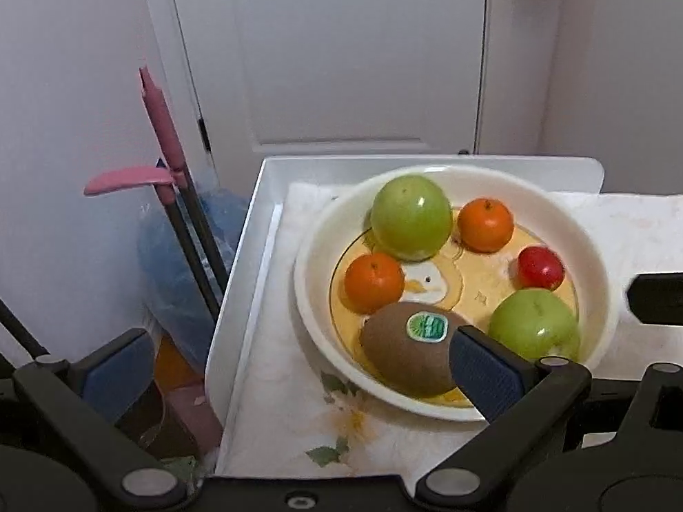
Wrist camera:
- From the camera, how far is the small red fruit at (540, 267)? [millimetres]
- about 299 mm
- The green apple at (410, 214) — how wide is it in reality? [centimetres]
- about 5.4 cm
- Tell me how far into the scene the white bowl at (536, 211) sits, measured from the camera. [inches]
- about 13.5 in
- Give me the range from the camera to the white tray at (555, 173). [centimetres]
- about 37.0 cm
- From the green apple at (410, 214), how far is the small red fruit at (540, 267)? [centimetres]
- about 9.1 cm
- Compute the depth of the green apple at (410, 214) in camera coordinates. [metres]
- about 0.318 m
